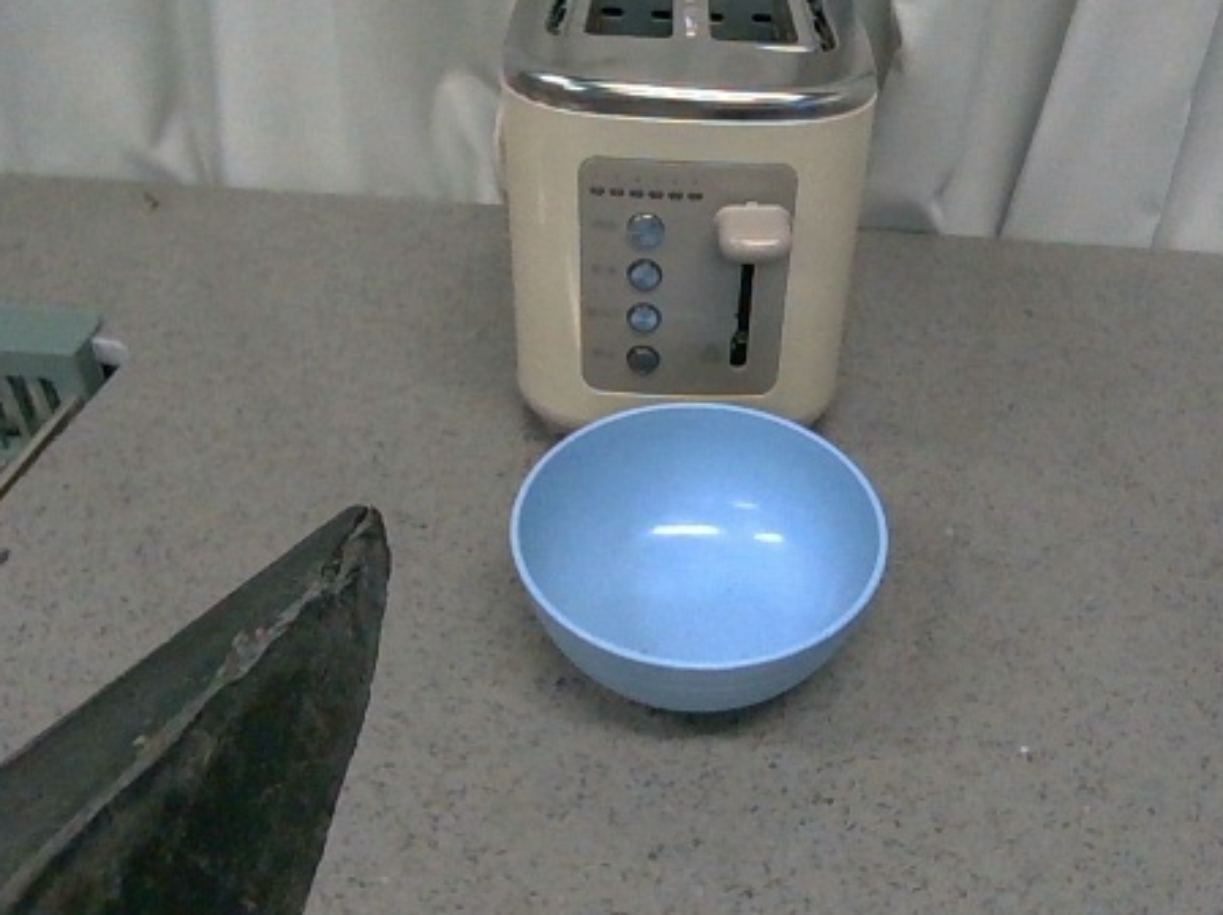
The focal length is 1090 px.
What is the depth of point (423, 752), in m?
0.370
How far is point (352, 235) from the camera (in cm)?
68.2
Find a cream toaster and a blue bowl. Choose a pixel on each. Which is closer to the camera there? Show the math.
Cream toaster: at (742, 99), depth ~ 40.8 cm
Blue bowl: at (701, 543), depth ~ 45.3 cm
Depths: 40.8 < 45.3
Closer: cream toaster
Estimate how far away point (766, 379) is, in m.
0.480
